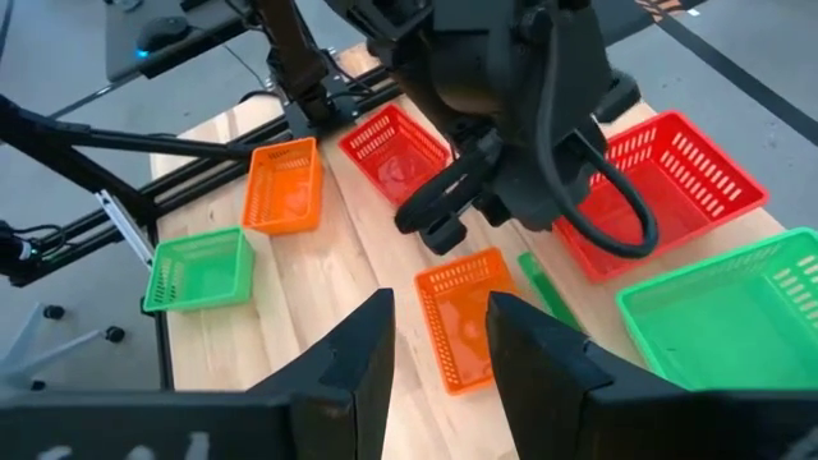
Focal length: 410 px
(1) The gripper tips — how far from the red basket at (x=694, y=185) (inches)? Number only.
Solution: 15.8
